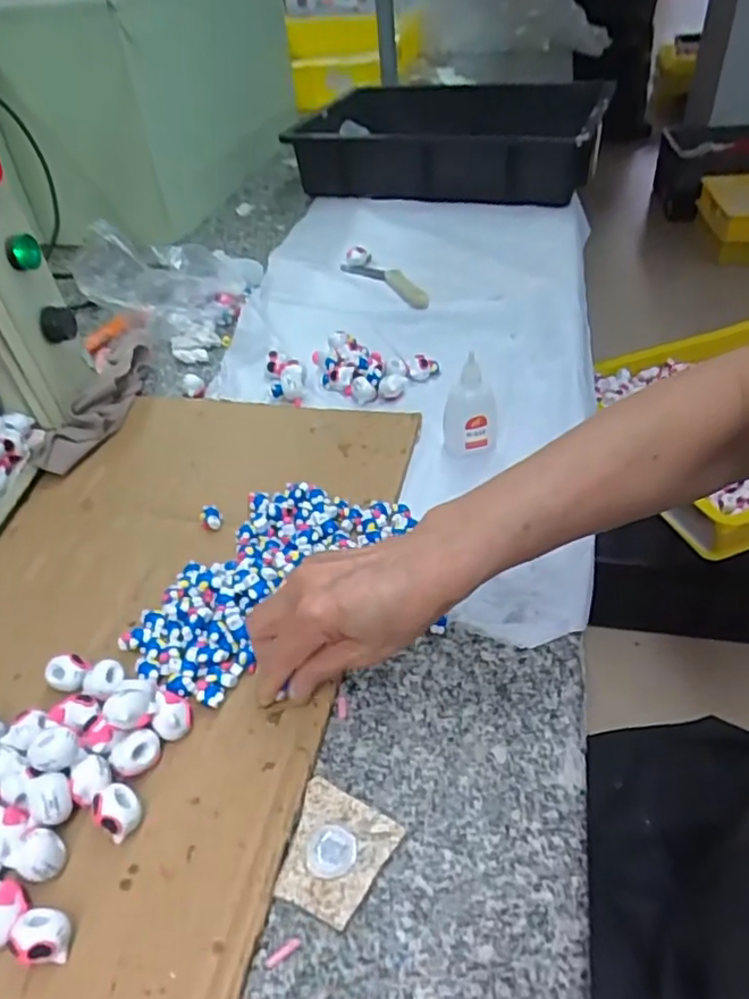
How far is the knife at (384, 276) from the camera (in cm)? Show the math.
Opposite edges: (342, 263), (426, 307)
True size across the view ≈ 11.4 cm
Size in the image = √((426 - 342)² + (307 - 263)²) = 95 px
Focal length ≈ 680 px
Depth = focal length · true size / size in the image = 680 · 11.4 / 95 = 81.6 cm
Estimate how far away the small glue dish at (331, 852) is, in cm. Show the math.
Opposite edges: (330, 824), (330, 880)
True size across the view ≈ 2.8 cm
Size in the image = 880 - 824 = 56 px
Depth = focal length · true size / size in the image = 680 · 2.8 / 56 = 34.0 cm
